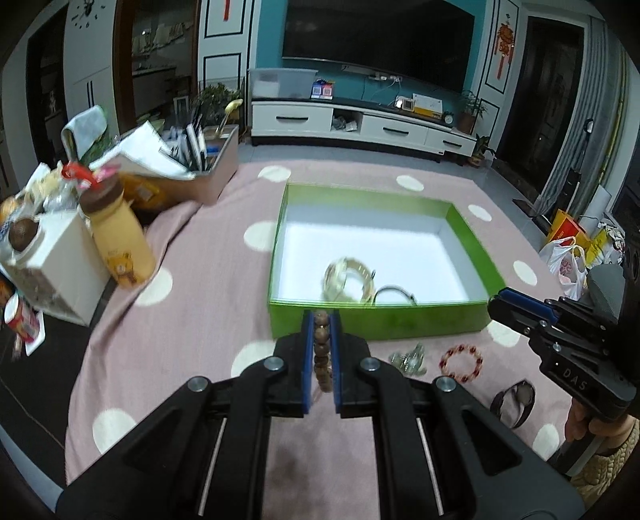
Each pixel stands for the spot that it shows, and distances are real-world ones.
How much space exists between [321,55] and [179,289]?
6.675 feet

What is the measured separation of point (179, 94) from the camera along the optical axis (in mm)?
2662

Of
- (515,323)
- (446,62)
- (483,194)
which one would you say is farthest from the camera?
(446,62)

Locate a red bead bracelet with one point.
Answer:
(459, 358)

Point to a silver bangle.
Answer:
[394,294]

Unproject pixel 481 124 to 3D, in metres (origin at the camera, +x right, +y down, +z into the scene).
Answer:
(1.770, -1.415, 1.984)

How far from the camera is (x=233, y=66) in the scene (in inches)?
58.09

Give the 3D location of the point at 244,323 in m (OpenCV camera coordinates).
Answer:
(-0.084, 0.079, 0.258)

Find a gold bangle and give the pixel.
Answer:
[348, 280]

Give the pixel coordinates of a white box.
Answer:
(53, 263)

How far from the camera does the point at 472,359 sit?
244 mm

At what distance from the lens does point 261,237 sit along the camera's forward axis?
363 millimetres

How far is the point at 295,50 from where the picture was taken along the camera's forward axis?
56.46 inches

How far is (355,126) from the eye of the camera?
5.894 ft

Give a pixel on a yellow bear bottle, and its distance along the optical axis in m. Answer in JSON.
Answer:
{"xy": [120, 239], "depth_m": 0.223}

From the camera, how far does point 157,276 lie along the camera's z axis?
284mm

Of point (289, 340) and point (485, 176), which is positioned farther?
point (485, 176)

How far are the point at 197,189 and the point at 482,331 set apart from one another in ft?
1.648

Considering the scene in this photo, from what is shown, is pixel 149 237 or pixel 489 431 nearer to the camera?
pixel 489 431

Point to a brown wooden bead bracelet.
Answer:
[323,353]

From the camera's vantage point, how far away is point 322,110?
1613 millimetres

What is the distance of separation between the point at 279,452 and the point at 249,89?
1.948 meters

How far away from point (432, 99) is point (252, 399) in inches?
100.55
